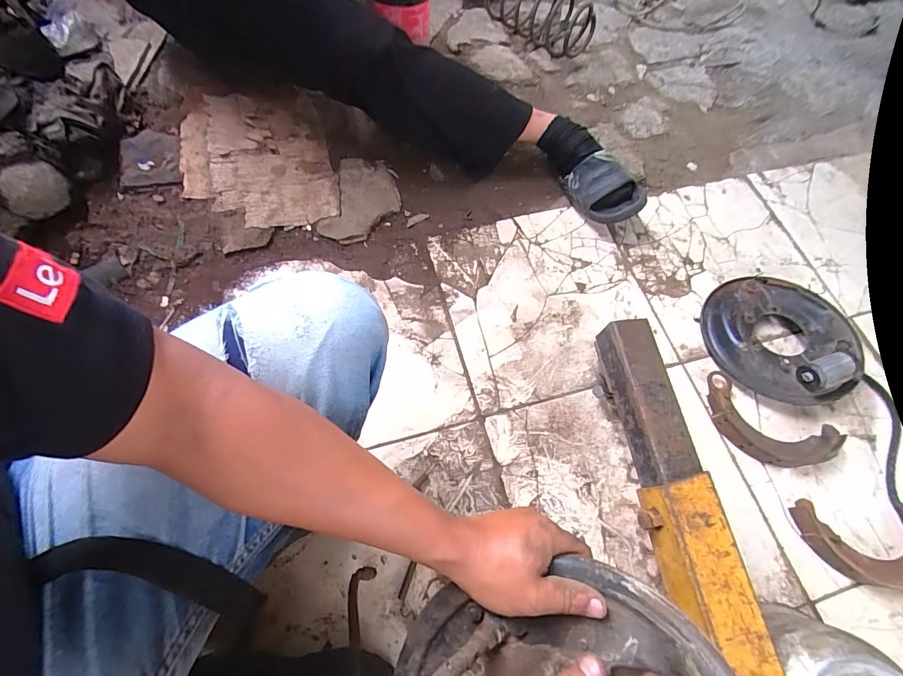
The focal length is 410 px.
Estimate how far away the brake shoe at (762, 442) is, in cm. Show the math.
Edge pixels: (707, 382), (842, 447)
Actual size parallel to the image plane: about 26.1 cm
Size in the image = sqrt((842 - 707)^2 + (447 - 382)^2) = 150 px
Depth = focal length * actual size / size in the image = 410 * 26.1 / 150 = 71.3 cm
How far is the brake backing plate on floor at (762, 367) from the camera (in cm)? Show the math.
Edge pixels: (706, 298), (858, 382)
Actual size parallel to the image plane: about 32.2 cm
Size in the image = sqrt((858 - 706)^2 + (382 - 298)^2) = 174 px
Depth = focal length * actual size / size in the image = 410 * 32.2 / 174 = 75.9 cm
